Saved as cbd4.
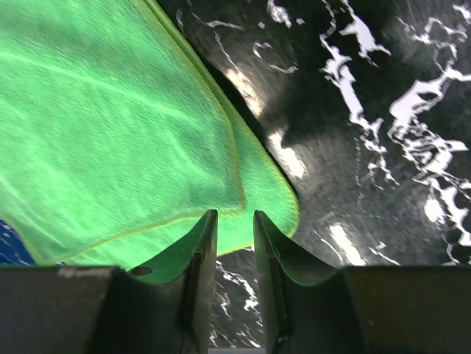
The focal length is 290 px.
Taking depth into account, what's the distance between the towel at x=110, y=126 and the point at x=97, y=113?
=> 0.5 inches
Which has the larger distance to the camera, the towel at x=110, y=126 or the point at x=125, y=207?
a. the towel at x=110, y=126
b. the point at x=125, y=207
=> b. the point at x=125, y=207
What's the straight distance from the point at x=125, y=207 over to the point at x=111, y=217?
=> 1.0 inches
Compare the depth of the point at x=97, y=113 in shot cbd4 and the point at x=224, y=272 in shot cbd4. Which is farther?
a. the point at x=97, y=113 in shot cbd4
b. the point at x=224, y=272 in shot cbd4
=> b. the point at x=224, y=272 in shot cbd4
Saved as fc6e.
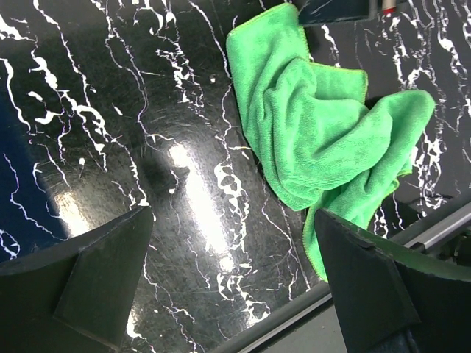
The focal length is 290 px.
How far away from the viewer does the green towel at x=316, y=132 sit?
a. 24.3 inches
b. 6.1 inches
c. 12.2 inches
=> c. 12.2 inches
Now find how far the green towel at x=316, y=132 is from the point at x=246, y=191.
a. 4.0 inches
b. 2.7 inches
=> a. 4.0 inches
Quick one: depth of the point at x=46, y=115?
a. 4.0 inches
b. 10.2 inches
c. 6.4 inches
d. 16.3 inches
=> b. 10.2 inches
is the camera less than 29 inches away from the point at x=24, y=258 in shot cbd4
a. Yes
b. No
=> a. Yes
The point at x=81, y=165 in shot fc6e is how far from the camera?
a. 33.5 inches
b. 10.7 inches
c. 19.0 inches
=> b. 10.7 inches
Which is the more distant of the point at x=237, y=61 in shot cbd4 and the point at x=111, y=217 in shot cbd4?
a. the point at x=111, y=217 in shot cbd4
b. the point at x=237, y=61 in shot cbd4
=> a. the point at x=111, y=217 in shot cbd4
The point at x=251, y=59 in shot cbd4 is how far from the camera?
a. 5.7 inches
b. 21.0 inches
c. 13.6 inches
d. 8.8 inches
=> a. 5.7 inches
